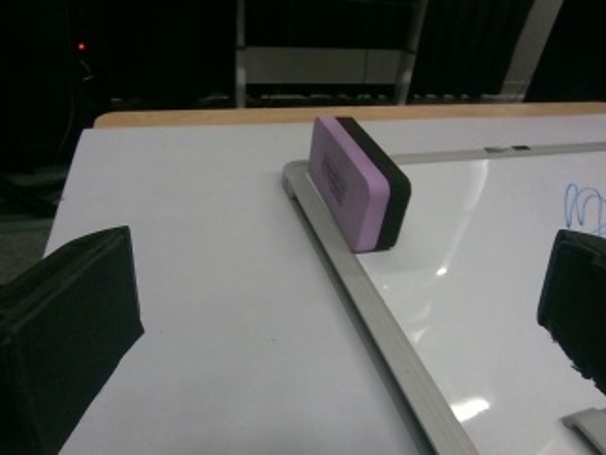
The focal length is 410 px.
the eraser at (358, 182) depth estimate - 0.249 metres
farther from lens, pixel (254, 133) or pixel (358, 40) - Pixel (358, 40)
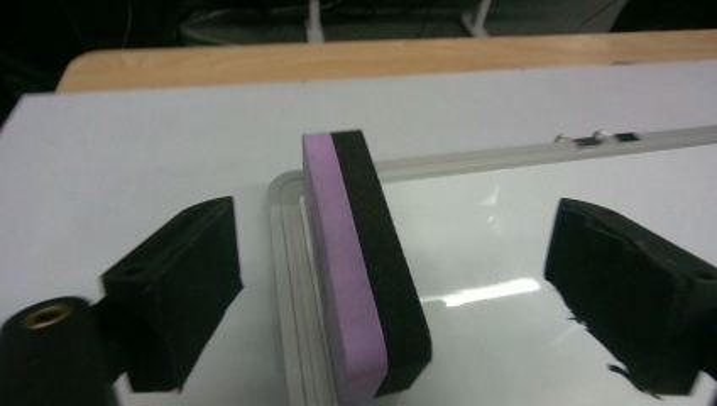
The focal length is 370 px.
pixel (426, 21) depth estimate - 1.819 metres
farther from lens, pixel (516, 217) or the eraser at (364, 261) - Pixel (516, 217)
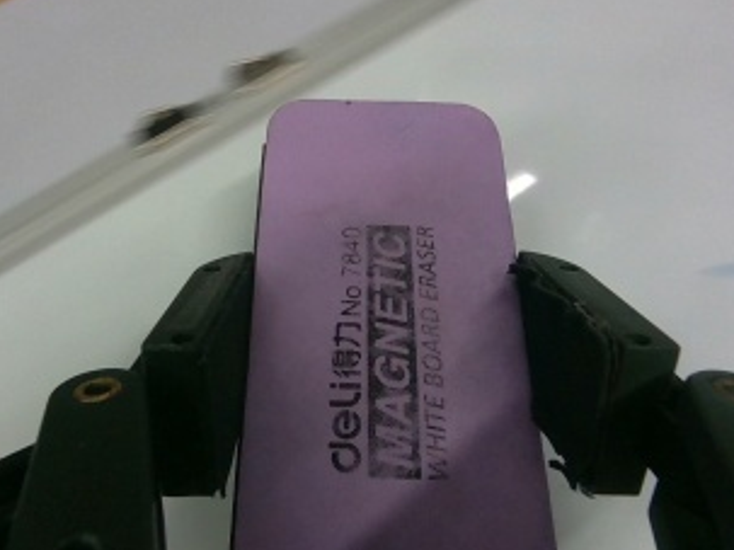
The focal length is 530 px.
the whiteboard eraser at (383, 350) depth estimate - 0.085 metres
farther from lens, pixel (236, 224) or pixel (37, 44) - Pixel (37, 44)
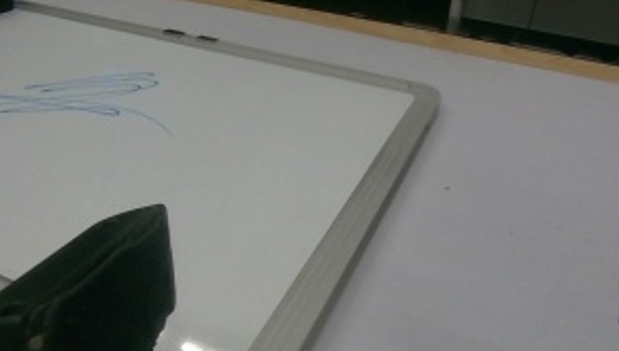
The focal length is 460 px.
the scribble at (71, 94) depth estimate - 0.324 metres
farther from lens, pixel (164, 347) or pixel (537, 269) - Pixel (537, 269)
